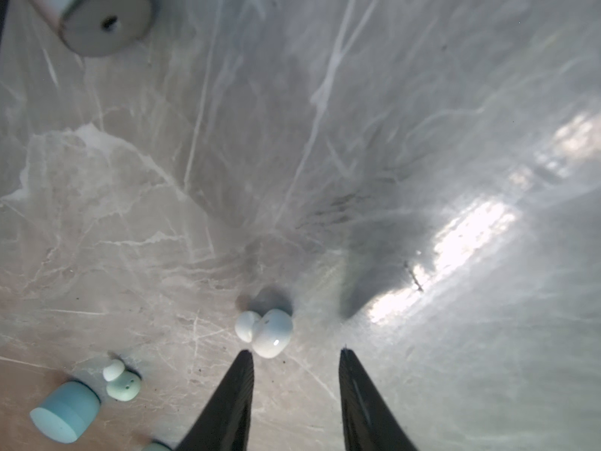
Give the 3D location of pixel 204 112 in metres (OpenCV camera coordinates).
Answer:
(-0.033, -0.036, 0.084)

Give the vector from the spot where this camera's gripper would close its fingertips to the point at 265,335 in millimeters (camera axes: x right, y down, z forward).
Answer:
(-12, -5, 10)

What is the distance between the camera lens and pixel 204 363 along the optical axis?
0.150m

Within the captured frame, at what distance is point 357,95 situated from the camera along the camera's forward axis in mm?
70

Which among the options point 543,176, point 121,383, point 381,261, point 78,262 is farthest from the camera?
point 121,383

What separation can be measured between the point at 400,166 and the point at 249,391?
8.6 centimetres

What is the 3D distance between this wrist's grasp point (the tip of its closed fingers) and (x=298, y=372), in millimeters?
41

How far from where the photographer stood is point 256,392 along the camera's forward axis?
0.486 ft

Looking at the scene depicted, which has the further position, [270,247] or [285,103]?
[270,247]

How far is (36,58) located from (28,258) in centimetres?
12.3

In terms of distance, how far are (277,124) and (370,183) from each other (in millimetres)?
34

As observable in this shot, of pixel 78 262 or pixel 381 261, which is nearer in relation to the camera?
pixel 381 261

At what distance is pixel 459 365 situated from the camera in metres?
0.101

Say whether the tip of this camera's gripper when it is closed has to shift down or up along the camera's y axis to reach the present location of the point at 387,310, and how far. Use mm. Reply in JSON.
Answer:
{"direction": "up", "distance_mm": 17}

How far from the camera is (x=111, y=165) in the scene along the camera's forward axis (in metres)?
0.105

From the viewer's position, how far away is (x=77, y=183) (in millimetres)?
115

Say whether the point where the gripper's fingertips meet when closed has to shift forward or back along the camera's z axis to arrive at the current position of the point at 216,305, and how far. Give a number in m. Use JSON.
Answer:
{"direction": "forward", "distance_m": 0.029}

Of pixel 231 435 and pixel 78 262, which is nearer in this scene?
pixel 231 435

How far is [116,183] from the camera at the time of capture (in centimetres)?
10.9

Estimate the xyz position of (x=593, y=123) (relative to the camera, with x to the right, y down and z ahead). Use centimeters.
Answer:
(6.9, -2.3, 6.0)

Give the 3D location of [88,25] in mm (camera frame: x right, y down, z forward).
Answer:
(-54, -48, 62)

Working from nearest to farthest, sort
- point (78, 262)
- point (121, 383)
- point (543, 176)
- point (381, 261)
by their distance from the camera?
1. point (543, 176)
2. point (381, 261)
3. point (78, 262)
4. point (121, 383)

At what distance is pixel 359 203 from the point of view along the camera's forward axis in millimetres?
84

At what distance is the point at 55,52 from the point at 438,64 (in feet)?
0.425

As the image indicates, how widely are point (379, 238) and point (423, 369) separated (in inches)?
2.36

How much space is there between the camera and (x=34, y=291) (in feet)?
0.561

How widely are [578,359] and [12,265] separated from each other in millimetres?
294
